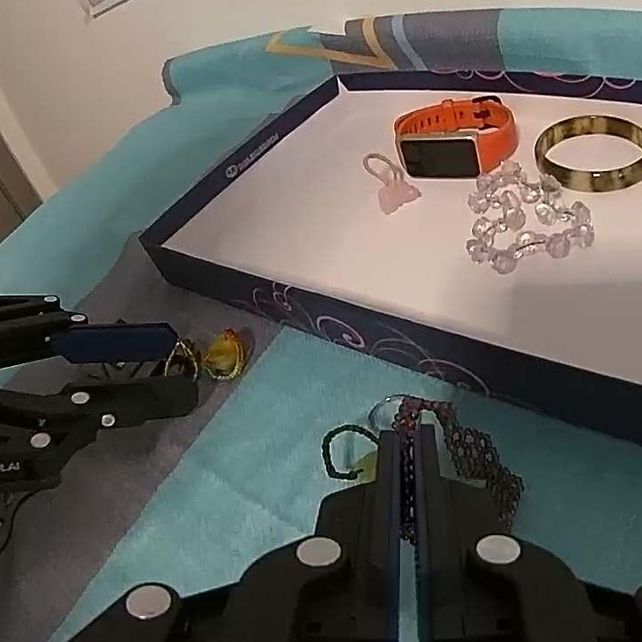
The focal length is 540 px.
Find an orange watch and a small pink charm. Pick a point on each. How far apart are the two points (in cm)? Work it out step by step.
Orange watch: pixel (453, 138), depth ≈ 25.6 cm
Small pink charm: pixel (395, 194), depth ≈ 27.6 cm
Offset in the image plane ≈ 3.8 cm
Depth offset = 27.6 − 25.6 = 2.0 cm
Straight-line distance = √(offset in the image plane² + depth offset²) = √(3.8² + 2.0²) = 4.3 cm
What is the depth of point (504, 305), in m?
0.21
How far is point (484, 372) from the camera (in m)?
0.17
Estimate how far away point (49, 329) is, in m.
0.21
